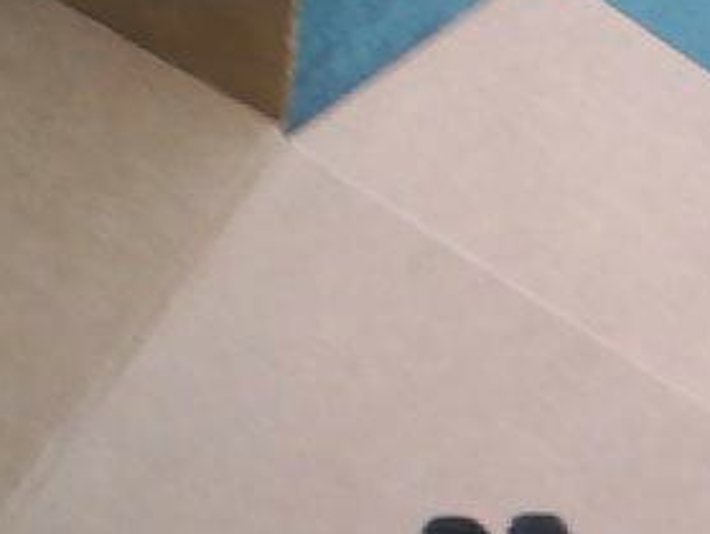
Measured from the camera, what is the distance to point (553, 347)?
0.37m

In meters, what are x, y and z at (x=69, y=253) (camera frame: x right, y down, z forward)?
(-0.077, -0.004, 0.353)

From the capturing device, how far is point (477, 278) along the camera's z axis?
37.0 centimetres

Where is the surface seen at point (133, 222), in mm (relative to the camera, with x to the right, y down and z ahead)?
(-61, -12, 358)

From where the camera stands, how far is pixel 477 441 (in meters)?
0.36

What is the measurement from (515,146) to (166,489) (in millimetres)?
144

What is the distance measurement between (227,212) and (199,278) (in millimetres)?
21

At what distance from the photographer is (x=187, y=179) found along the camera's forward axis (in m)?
0.36

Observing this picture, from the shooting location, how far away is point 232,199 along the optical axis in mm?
364

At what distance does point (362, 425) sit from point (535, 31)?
13.6 cm

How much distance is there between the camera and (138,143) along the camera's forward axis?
14.32 inches

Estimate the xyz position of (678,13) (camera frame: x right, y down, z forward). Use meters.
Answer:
(0.105, -0.082, 0.401)

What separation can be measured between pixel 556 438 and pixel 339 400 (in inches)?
2.53

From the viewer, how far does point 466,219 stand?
374 millimetres

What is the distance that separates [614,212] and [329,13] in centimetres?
10.6

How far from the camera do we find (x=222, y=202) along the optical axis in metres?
0.36

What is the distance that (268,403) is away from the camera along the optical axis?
0.35 metres

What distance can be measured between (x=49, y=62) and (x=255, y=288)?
86 millimetres
